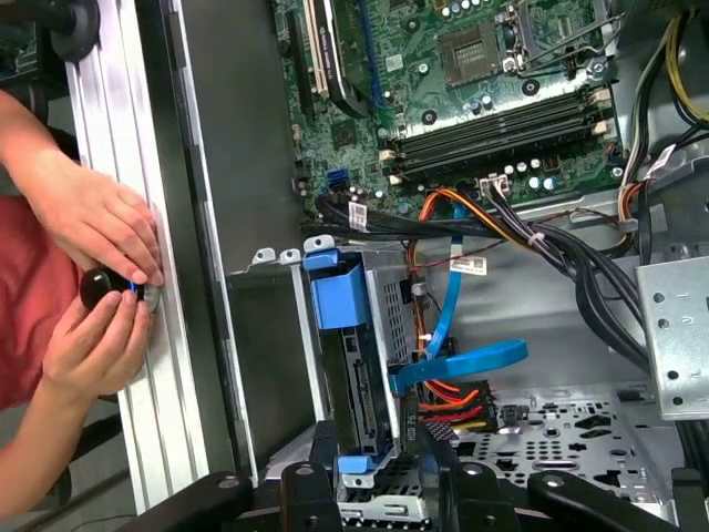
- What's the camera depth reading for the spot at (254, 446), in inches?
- 9.5 in
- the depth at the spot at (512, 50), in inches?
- 12.4 in
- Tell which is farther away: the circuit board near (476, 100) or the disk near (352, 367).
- The circuit board
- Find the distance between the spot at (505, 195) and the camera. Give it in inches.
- 12.2 in
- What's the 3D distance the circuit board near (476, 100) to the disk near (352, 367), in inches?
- 8.8 in
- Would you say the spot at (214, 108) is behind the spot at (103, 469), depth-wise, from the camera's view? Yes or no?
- No
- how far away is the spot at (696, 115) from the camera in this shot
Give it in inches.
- 10.0 in
